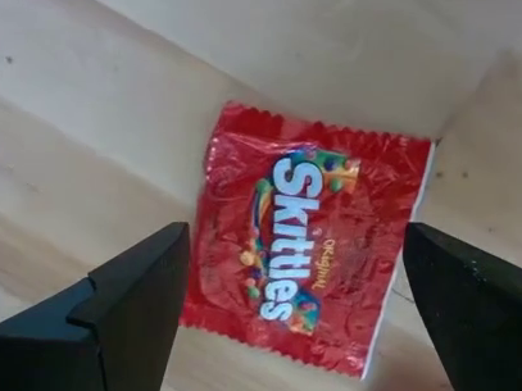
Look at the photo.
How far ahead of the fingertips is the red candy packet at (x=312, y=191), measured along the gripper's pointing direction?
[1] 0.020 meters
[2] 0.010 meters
1
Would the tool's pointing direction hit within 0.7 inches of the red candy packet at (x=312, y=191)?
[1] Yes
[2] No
1
